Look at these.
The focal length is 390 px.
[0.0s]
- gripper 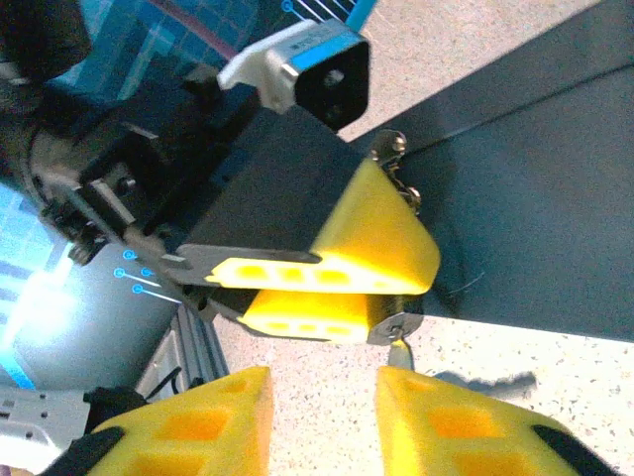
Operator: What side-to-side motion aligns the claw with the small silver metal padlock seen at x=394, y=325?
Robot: Right: 2.2 centimetres
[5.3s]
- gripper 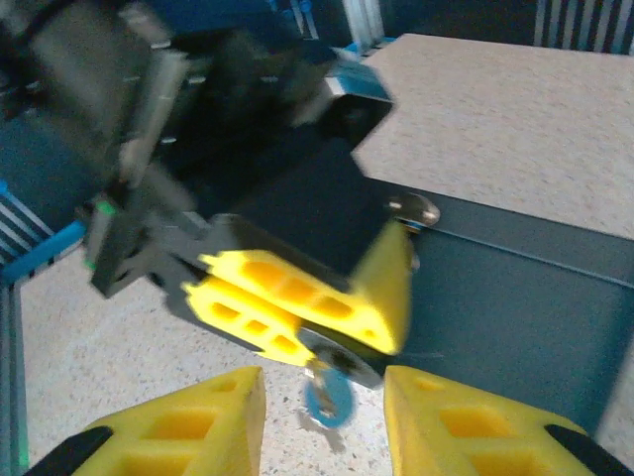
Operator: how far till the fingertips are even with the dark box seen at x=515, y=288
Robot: 4.6 centimetres
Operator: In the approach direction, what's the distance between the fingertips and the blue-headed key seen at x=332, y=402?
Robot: 1.7 centimetres
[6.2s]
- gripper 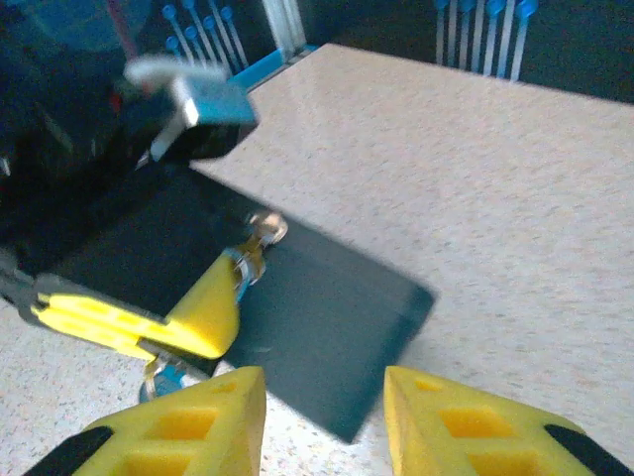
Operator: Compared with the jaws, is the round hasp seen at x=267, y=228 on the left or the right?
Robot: Left
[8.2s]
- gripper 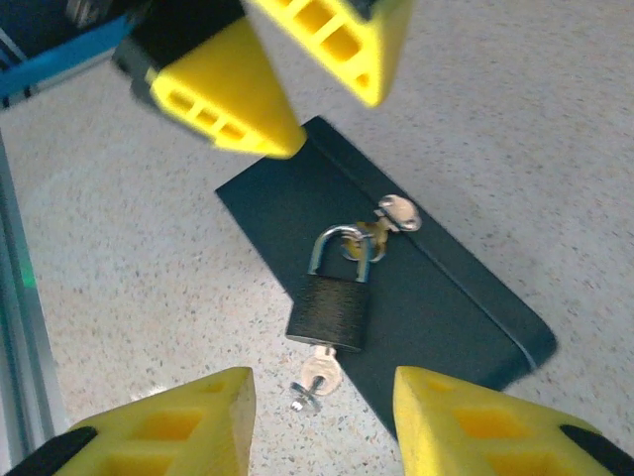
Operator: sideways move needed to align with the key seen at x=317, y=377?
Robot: Left: 0.2 centimetres
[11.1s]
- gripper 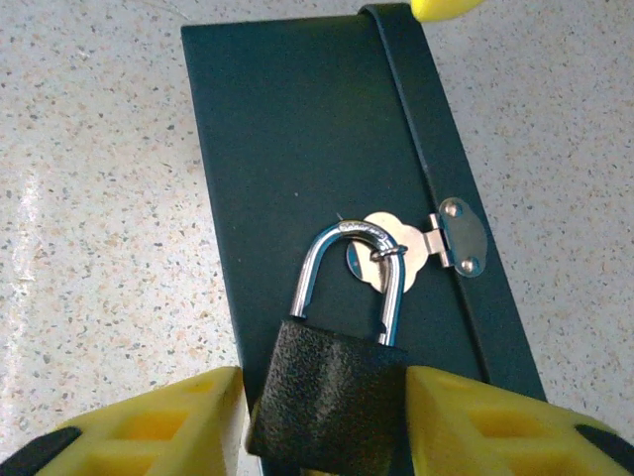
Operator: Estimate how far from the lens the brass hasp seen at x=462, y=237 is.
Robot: 10.8 centimetres
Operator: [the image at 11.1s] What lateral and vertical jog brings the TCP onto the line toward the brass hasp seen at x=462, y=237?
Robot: Right: 3.9 centimetres; up: 2.6 centimetres
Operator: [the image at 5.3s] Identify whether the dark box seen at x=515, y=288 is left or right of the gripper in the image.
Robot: Right
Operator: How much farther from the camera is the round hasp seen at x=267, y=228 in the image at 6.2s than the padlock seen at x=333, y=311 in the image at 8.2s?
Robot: 2.7 centimetres
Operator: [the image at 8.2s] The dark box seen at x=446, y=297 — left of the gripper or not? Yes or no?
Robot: No
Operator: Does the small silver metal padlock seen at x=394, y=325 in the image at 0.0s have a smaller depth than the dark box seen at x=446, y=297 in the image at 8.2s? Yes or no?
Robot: Yes
